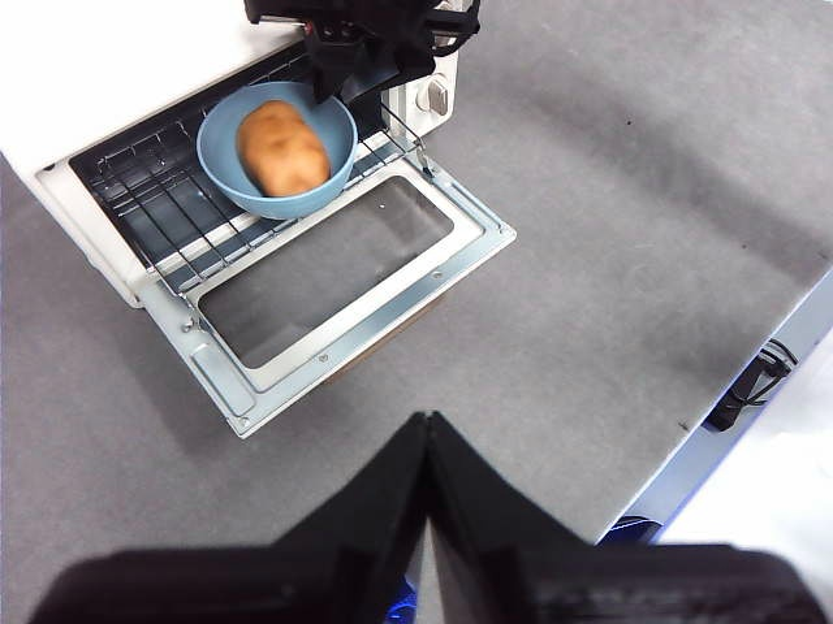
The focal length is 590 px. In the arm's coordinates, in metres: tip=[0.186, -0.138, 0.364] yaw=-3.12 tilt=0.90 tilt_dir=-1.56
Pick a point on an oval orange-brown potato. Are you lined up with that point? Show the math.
Oval orange-brown potato: pixel (281, 147)
Going straight down, the gripper lands at: (427, 607)
Error right in the image ≈ -0.108 m
Error up in the image ≈ 0.300 m
Image right, in the arm's axes = (cos(yaw), sin(yaw)) = (cos(-3.12), sin(-3.12)) = (-1.000, -0.022)
Image up, in the arm's axes = (-sin(yaw), cos(yaw)) = (0.022, -1.000)
Move = error right × image right + error up × image up = -0.108 × (-1.000, -0.022) + 0.300 × (0.022, -1.000) = (0.115, -0.298) m
Target = tip + move = (0.186, -0.138) + (0.115, -0.298) = (0.301, -0.436) m
Distance to move = √(0.115² + (-0.298)²) = 0.319 m
Lined up (within 0.02 m)? 0.319 ≥ 0.02, so no
